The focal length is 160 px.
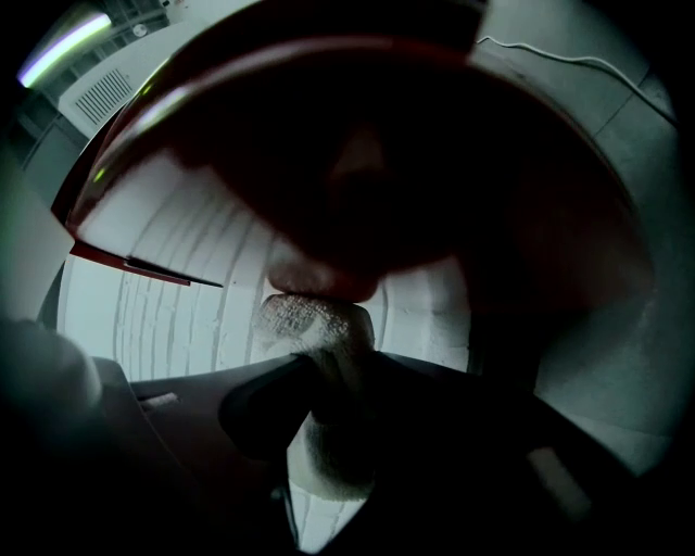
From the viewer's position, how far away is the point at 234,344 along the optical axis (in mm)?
216

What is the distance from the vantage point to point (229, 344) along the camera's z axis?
8.48 inches

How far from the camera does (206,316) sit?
221 mm

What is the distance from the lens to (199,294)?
0.227m

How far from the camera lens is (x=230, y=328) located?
0.221 metres

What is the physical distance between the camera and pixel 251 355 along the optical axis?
0.215m

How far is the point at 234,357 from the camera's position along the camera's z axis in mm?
212

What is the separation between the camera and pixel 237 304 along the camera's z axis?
229 millimetres
